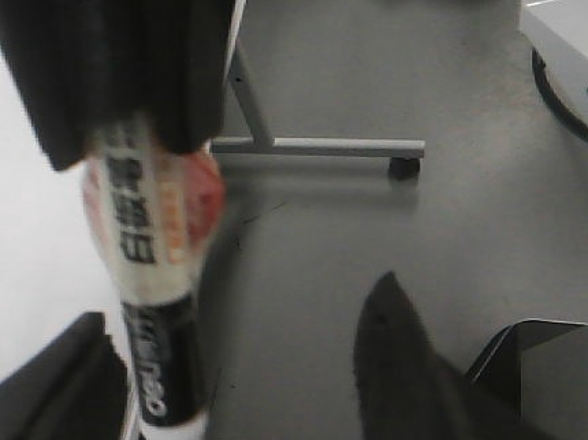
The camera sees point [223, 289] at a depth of 126.2 cm.
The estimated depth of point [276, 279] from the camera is 125.4 cm.
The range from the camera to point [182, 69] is 9.8 cm.
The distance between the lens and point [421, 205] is 127.6 cm.
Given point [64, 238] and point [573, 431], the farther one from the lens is point [573, 431].
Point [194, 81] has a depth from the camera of 10.2 cm.
